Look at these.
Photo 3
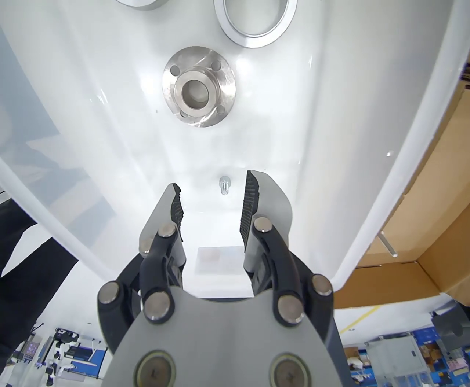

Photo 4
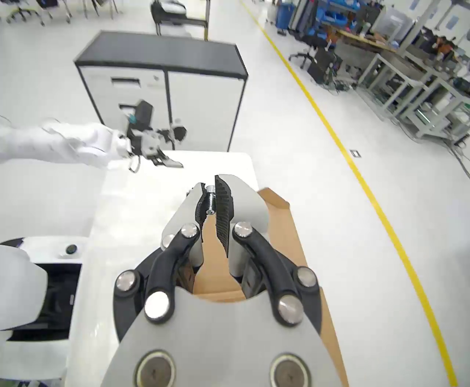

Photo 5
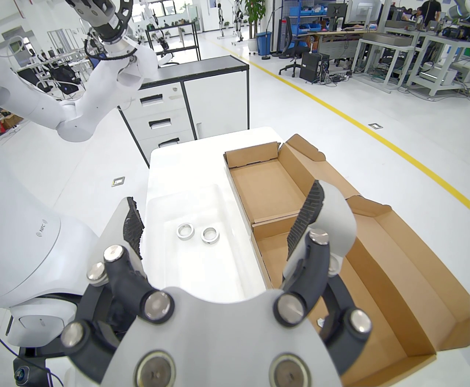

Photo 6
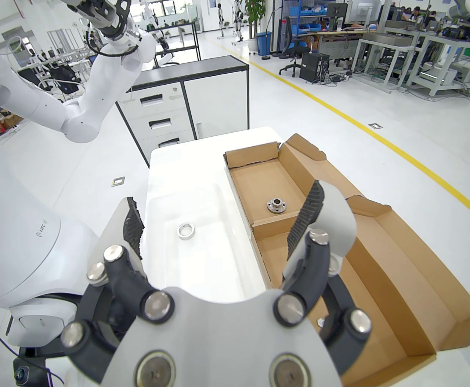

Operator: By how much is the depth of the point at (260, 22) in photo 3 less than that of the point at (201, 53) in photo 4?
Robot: 744 mm
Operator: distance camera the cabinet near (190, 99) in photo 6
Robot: roughly 997 mm
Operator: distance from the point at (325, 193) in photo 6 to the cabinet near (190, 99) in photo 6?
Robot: roughly 1063 mm
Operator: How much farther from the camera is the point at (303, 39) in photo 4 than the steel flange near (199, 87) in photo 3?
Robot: 3031 mm
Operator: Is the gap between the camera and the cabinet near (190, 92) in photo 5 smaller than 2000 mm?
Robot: yep
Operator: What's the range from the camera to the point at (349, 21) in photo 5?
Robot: roughly 2894 mm
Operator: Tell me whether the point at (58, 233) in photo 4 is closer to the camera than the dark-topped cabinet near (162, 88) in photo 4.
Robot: nope
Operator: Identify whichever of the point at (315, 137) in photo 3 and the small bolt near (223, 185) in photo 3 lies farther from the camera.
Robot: the small bolt near (223, 185) in photo 3
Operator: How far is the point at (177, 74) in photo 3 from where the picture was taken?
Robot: roughly 128 mm
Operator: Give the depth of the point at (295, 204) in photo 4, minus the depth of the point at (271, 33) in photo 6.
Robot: -2837 mm
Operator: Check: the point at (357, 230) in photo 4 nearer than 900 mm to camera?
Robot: nope
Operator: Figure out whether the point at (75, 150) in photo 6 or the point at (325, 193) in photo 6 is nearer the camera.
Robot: the point at (325, 193) in photo 6
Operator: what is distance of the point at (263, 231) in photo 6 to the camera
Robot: roughly 443 mm
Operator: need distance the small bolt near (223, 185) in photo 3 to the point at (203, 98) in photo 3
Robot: roughly 92 mm
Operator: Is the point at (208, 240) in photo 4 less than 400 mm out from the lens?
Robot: nope
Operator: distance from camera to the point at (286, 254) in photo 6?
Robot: roughly 430 mm
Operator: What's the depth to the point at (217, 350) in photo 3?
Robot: roughly 48 mm
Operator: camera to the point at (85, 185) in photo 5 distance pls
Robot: roughly 1790 mm
